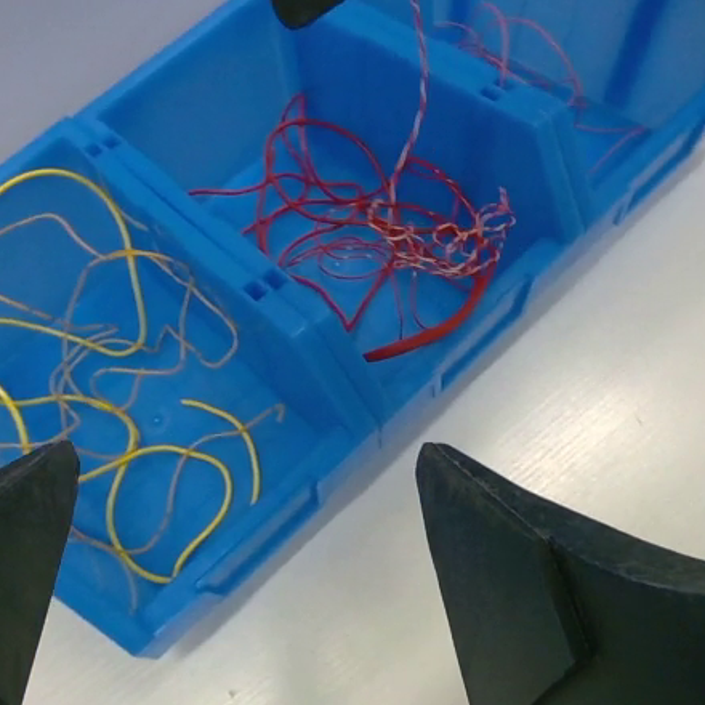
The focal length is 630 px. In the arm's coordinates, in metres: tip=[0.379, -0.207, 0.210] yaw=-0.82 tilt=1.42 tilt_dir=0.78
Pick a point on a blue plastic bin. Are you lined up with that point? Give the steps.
Blue plastic bin: pixel (662, 61)
Spot straight below the gripper: (329, 610)
Error right in the picture: about 0.225 m
Error up in the picture: about 0.296 m
Picture right, in the arm's axes = (cos(yaw), sin(yaw)) = (cos(-0.82), sin(-0.82)) = (0.682, -0.731)
Picture up, in the arm's axes = (-sin(yaw), cos(yaw)) = (0.731, 0.682)
Move = error right * picture right + error up * picture up = 0.225 * (0.682, -0.731) + 0.296 * (0.731, 0.682) = (0.370, 0.037) m
New position = tip + move = (0.379, -0.207) + (0.370, 0.037) = (0.749, -0.170) m
Length of the move = sqrt(0.370^2 + 0.037^2) = 0.372 m
Lined up (within 0.02 m)? 0.372 >= 0.02, so no
